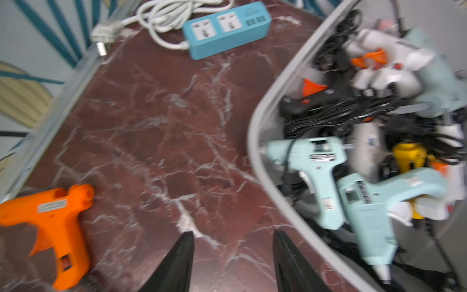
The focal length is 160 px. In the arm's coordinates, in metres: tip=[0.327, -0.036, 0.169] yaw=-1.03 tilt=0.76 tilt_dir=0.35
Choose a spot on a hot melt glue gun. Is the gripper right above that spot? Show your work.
Hot melt glue gun: pixel (51, 209)
Spot straight below the gripper: (214, 211)
Gap right in the picture ≈ -0.201 m
Gap up in the picture ≈ 0.007 m
Picture right, in the arm's axes = (cos(yaw), sin(yaw)) = (cos(-1.03), sin(-1.03)) = (0.515, -0.857)
Picture up, in the arm's axes = (-sin(yaw), cos(yaw)) = (0.857, 0.515)
Move = gap right * picture right + gap up * picture up = -0.201 * (0.515, -0.857) + 0.007 * (0.857, 0.515) = (-0.098, 0.176) m
Goal = tip + move = (0.327, -0.036) + (-0.098, 0.176) = (0.229, 0.140) m
Length of the move = sqrt((-0.098)^2 + 0.176^2) = 0.201 m
Lined up (within 0.02 m)? 0.201 >= 0.02, so no
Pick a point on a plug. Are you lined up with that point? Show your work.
Plug: pixel (106, 31)
Spot straight below the gripper: (214, 211)
Gap right in the picture ≈ -0.191 m
Gap up in the picture ≈ 0.271 m
Picture right, in the arm's axes = (cos(yaw), sin(yaw)) = (cos(-1.03), sin(-1.03)) = (0.515, -0.857)
Picture up, in the arm's axes = (-sin(yaw), cos(yaw)) = (0.857, 0.515)
Move = gap right * picture right + gap up * picture up = -0.191 * (0.515, -0.857) + 0.271 * (0.857, 0.515) = (0.134, 0.303) m
Goal = tip + move = (0.327, -0.036) + (0.134, 0.303) = (0.461, 0.267) m
Length of the move = sqrt(0.134^2 + 0.303^2) = 0.331 m
Lined up (within 0.02 m)? 0.331 >= 0.02, so no
